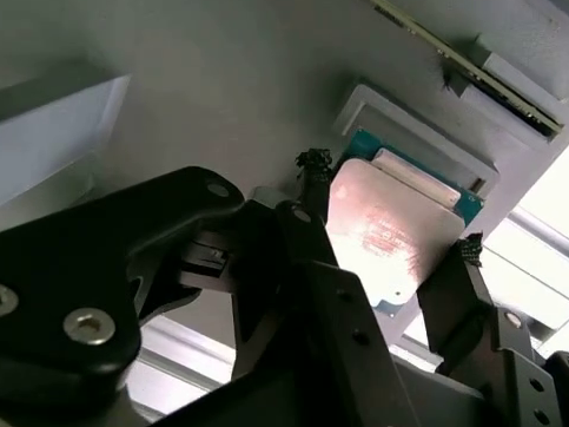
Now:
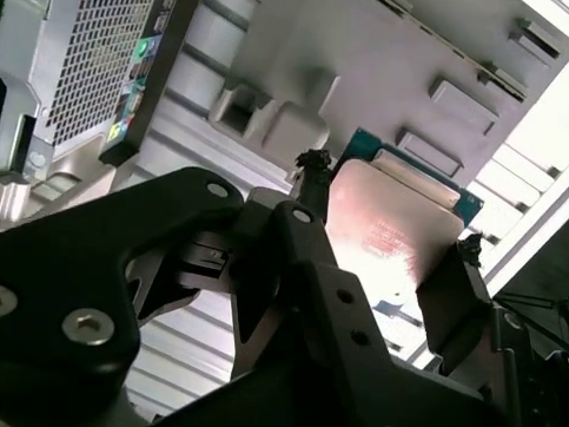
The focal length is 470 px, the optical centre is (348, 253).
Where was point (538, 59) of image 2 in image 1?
out of view
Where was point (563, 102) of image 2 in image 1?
out of view
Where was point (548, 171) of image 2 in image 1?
out of view
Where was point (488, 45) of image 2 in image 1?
out of view
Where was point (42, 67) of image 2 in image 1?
out of view
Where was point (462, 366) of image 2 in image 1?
on the gripper
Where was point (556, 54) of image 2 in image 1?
out of view
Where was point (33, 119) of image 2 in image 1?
out of view
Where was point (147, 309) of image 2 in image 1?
on the gripper
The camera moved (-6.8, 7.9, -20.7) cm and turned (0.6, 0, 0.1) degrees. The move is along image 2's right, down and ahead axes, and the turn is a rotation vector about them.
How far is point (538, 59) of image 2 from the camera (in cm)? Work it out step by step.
In image 1: out of view, so can't triangulate
Depth ≈ 35.1 cm
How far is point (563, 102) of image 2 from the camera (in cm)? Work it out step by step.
In image 1: out of view, so can't triangulate
Depth ≈ 37.4 cm
